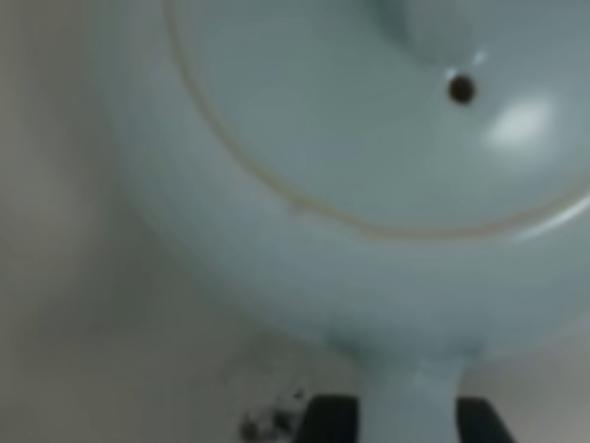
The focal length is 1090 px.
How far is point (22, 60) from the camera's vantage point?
182 millimetres

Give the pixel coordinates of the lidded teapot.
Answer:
(427, 40)

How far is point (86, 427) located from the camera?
18.2 cm

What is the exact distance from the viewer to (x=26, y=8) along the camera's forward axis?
7.17 inches

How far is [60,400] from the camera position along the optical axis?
0.18m

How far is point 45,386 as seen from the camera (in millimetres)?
183

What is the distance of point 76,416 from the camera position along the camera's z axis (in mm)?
182
